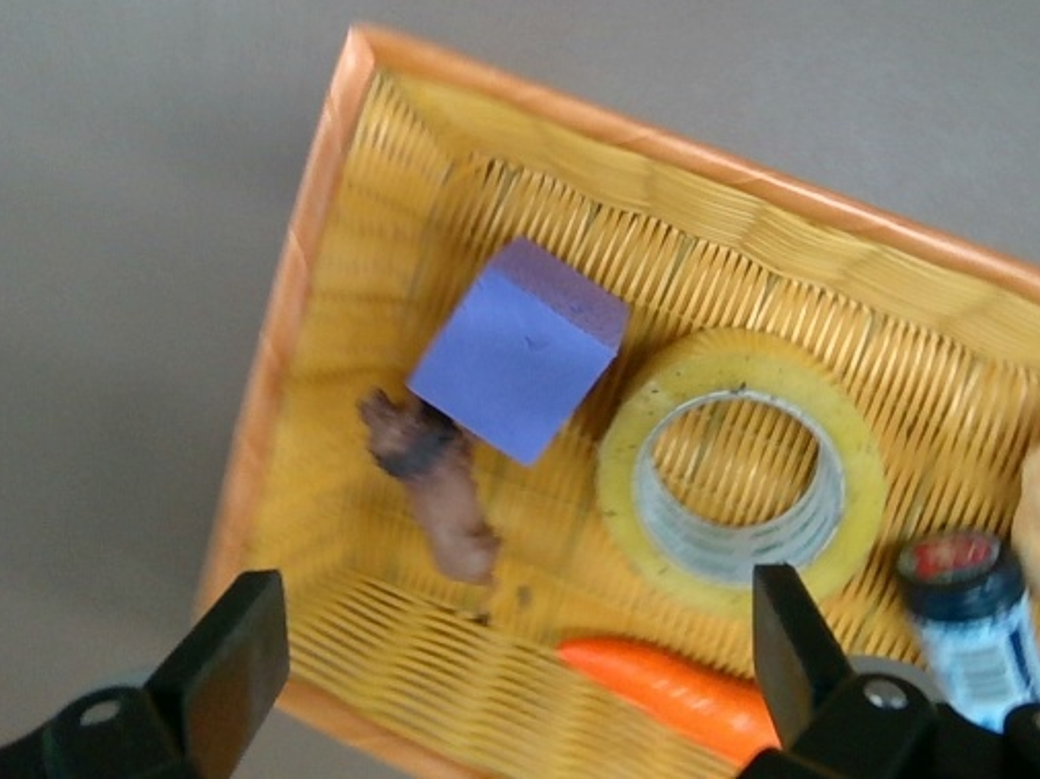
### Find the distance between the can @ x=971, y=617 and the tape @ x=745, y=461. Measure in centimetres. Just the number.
10.6

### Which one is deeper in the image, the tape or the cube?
tape

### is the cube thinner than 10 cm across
Yes.

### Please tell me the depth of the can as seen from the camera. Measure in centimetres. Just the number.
30.5

